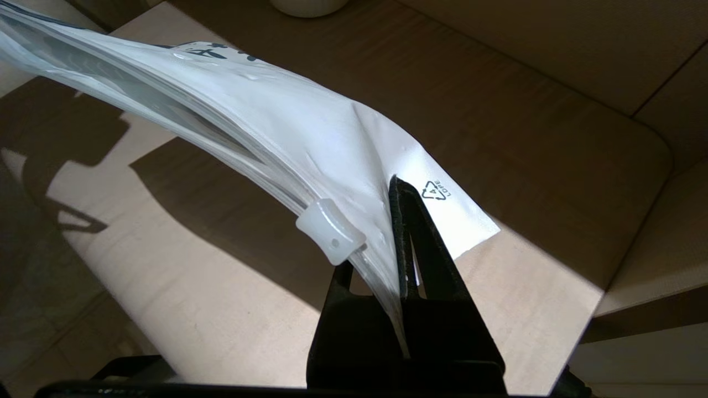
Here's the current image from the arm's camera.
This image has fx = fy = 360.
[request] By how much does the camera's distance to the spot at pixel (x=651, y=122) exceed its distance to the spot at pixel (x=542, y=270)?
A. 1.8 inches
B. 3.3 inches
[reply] A.
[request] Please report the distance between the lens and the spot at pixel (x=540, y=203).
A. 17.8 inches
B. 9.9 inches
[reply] B.
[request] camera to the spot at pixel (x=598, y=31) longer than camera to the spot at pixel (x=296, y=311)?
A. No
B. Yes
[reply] B.
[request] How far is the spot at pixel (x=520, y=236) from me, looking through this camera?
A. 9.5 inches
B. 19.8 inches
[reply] A.
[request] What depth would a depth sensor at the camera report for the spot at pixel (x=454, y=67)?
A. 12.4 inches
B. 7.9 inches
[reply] A.
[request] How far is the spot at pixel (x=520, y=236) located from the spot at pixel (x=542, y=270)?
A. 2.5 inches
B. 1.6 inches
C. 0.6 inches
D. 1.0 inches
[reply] D.
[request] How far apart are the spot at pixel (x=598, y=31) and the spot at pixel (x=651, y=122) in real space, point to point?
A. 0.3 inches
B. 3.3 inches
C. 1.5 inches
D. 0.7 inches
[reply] B.
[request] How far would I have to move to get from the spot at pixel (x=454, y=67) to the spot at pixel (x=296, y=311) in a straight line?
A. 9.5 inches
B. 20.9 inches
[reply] A.
